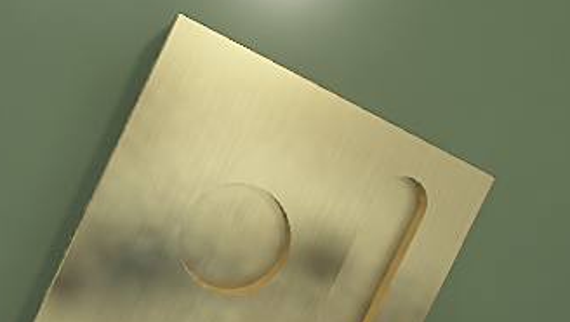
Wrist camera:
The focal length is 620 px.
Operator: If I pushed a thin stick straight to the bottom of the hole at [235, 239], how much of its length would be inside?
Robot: Around 0.6 centimetres
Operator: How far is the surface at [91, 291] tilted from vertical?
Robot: Around 90°
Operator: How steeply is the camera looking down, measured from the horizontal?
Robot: Around 74°
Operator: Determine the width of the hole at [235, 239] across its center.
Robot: Around 3.3 centimetres
